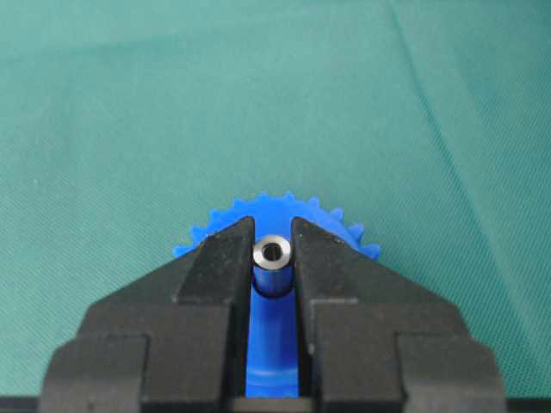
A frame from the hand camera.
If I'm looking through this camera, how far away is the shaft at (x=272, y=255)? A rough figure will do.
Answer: 0.15 m.
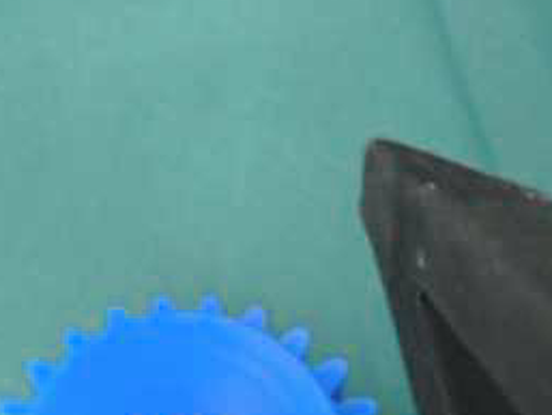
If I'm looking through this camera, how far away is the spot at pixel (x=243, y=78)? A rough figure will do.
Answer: 0.34 m.
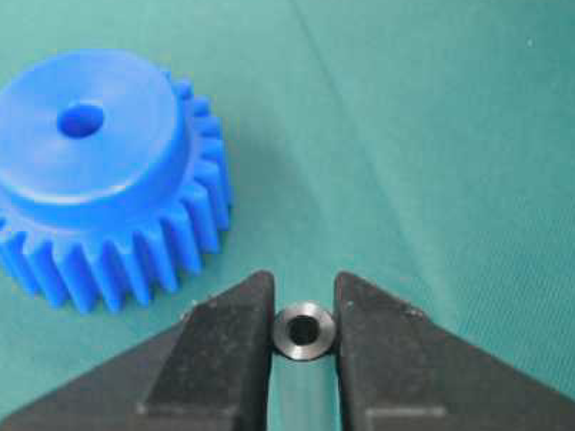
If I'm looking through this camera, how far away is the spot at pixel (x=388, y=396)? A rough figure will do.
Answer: 0.10 m.
